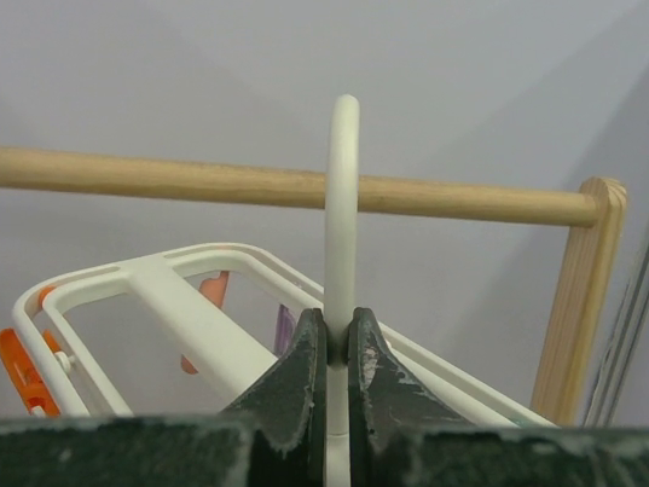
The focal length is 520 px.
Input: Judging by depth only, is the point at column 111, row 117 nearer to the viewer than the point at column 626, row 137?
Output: Yes.
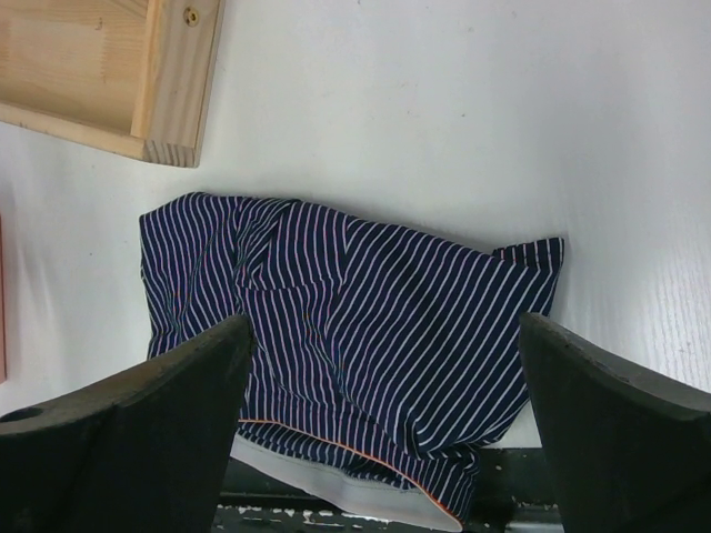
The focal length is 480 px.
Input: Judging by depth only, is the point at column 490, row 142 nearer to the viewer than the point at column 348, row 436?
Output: Yes.
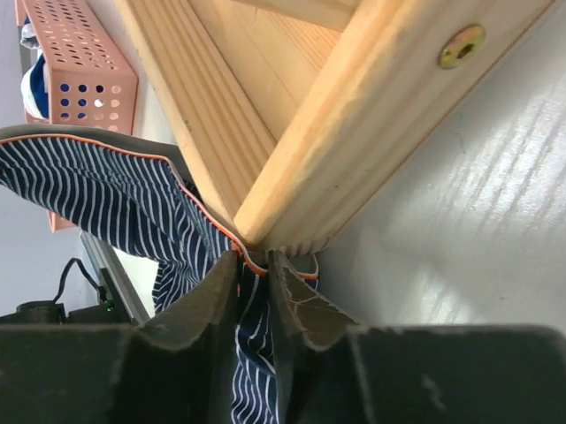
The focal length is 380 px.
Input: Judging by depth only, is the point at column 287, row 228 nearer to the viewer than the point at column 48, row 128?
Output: Yes.
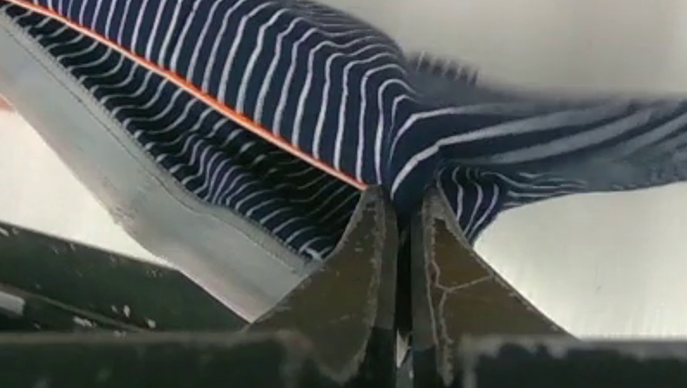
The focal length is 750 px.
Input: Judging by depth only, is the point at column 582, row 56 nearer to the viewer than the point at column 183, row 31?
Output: No.
